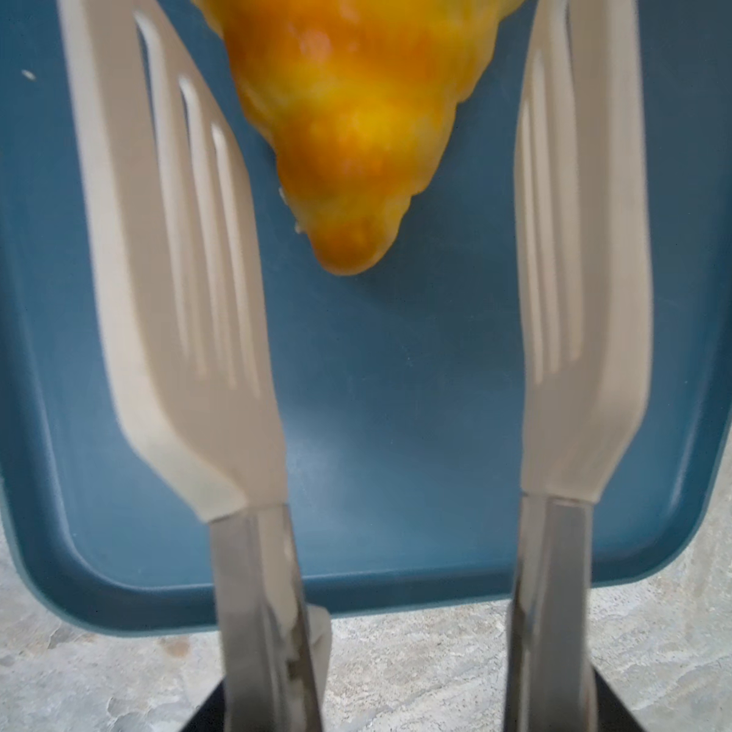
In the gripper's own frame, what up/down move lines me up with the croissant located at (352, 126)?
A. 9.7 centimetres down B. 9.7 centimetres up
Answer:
B. 9.7 centimetres up
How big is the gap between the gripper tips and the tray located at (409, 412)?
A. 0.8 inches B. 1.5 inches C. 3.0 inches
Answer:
C. 3.0 inches
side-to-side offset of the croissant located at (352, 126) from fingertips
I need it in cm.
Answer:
1.0 centimetres left
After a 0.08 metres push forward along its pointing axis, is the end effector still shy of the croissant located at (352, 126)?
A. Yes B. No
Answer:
B. No
